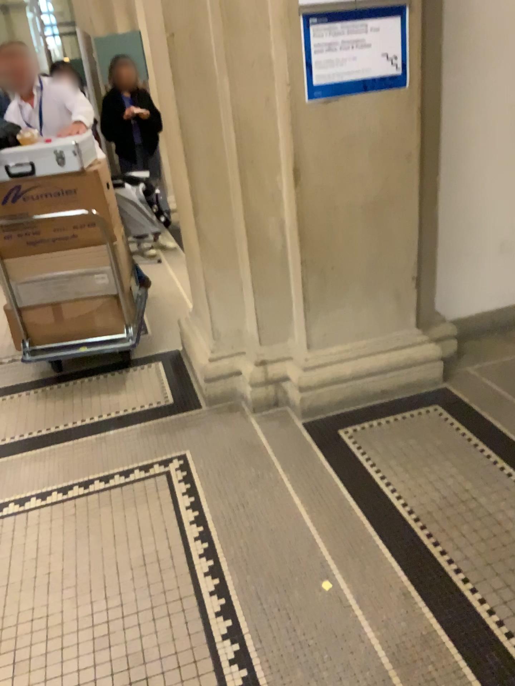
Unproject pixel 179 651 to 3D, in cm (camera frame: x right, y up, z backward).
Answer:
(-22, -86, -160)

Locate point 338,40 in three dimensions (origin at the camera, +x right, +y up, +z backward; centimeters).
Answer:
(29, 108, -208)

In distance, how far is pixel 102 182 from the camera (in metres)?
2.82

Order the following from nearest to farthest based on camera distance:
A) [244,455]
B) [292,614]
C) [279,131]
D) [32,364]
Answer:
1. [292,614]
2. [279,131]
3. [244,455]
4. [32,364]

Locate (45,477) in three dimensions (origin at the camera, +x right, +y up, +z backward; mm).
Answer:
(-882, -564, -2389)

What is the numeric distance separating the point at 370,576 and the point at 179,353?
1.86 meters

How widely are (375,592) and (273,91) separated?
1.77 metres

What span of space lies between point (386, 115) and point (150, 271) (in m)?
2.06

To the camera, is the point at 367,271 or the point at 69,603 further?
the point at 367,271

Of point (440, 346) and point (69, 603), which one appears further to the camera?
point (440, 346)

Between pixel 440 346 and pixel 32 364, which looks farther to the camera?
pixel 32 364

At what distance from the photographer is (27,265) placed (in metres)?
2.85

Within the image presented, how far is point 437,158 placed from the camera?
2656 millimetres

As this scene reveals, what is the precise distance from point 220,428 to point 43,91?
2268 mm

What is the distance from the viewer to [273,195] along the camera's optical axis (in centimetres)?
237

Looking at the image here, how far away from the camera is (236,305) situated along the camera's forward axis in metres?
2.65

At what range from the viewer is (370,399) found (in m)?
2.64

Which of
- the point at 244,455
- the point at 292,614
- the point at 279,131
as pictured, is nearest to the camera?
the point at 292,614

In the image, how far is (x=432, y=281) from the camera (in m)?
2.80

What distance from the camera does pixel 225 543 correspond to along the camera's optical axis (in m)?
1.95

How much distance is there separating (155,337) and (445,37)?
2.21 meters

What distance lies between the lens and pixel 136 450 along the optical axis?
2.50 meters

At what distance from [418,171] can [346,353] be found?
2.73ft
